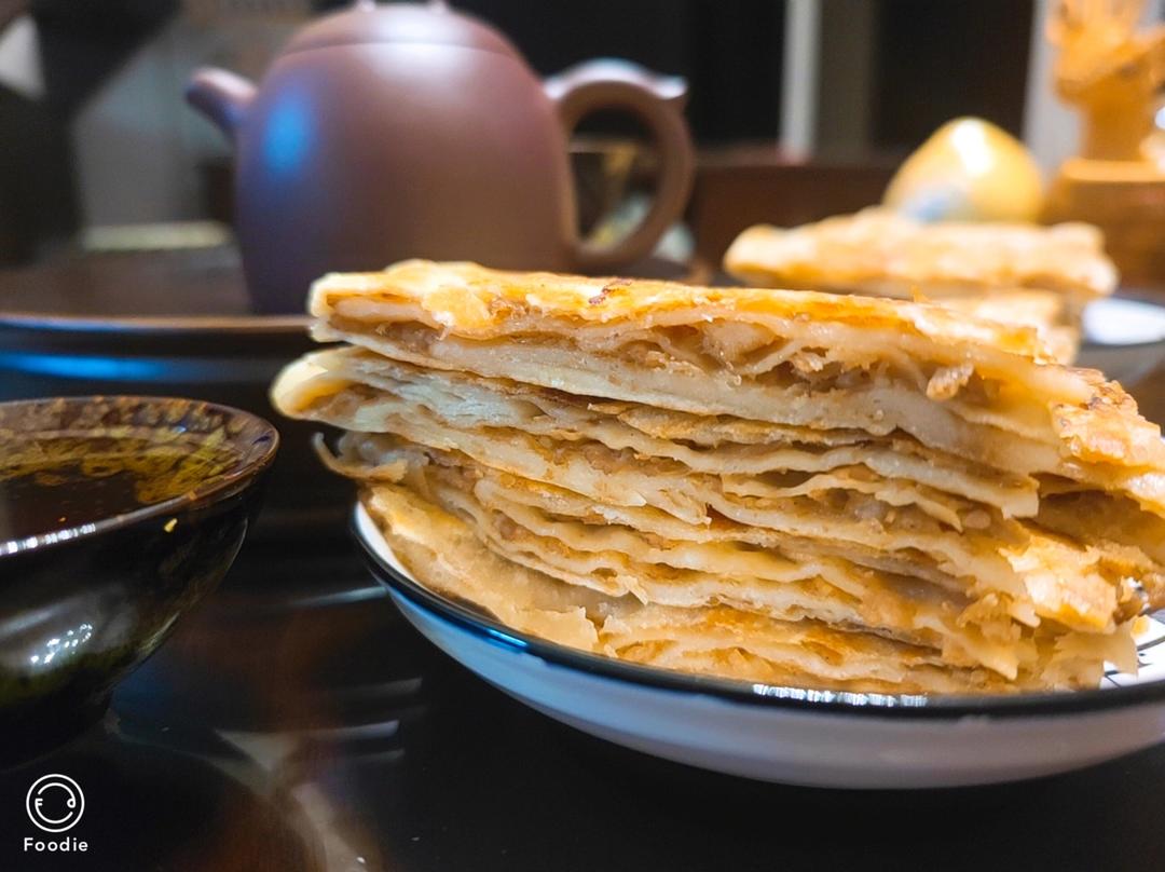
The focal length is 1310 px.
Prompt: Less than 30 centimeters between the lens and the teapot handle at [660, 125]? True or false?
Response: False

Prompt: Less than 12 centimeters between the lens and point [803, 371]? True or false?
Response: False

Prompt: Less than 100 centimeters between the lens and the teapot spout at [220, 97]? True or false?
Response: True

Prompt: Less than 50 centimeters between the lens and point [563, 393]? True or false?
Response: True

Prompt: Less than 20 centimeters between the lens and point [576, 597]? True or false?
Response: False

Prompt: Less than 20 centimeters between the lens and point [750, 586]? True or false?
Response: False

